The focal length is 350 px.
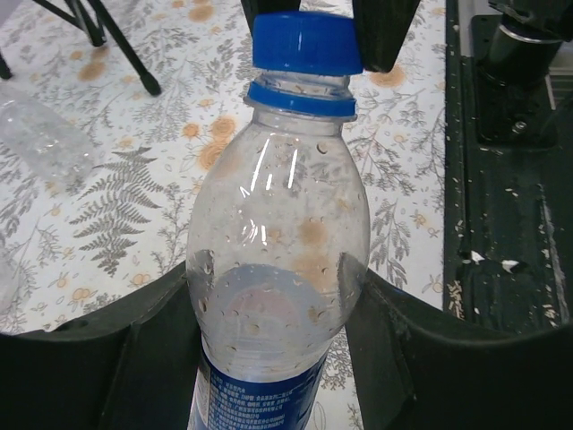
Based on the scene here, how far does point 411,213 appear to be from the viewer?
1.067 feet

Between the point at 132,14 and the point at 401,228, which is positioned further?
the point at 132,14

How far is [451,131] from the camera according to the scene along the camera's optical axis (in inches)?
14.40

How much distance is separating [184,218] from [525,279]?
31.1cm

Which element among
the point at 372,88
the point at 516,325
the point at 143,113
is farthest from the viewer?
the point at 143,113

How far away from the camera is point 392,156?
1.174 feet

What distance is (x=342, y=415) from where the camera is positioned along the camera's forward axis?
10.08 inches

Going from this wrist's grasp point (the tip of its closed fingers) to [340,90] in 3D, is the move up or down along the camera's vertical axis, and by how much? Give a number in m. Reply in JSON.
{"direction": "up", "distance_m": 0.051}

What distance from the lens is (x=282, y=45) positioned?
82 millimetres

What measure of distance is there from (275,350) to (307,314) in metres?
0.015

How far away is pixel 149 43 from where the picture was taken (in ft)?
1.663

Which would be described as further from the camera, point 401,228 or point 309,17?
point 401,228

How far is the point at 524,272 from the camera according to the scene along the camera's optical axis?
29.0cm

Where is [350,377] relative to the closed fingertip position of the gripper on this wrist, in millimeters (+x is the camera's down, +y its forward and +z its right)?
(104, 118, 56)

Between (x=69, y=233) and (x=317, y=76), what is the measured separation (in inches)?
14.38

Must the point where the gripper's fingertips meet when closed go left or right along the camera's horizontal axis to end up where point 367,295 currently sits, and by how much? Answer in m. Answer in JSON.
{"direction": "right", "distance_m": 0.027}

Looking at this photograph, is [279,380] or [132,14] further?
[132,14]

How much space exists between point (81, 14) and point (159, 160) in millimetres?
247

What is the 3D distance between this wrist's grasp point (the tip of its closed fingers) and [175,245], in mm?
217

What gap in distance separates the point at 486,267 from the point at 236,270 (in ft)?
0.914

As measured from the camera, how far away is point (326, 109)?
8.8 cm

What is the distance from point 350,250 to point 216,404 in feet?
0.233

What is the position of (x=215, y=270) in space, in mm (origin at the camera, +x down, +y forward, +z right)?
(14, 96, -18)

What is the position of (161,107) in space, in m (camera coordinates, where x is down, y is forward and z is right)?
(-0.139, 0.438, -0.148)

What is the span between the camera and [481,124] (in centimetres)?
35.7

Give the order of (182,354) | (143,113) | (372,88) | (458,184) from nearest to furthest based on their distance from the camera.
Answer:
(182,354)
(458,184)
(372,88)
(143,113)

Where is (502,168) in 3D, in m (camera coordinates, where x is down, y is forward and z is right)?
(-0.048, 0.338, 0.217)
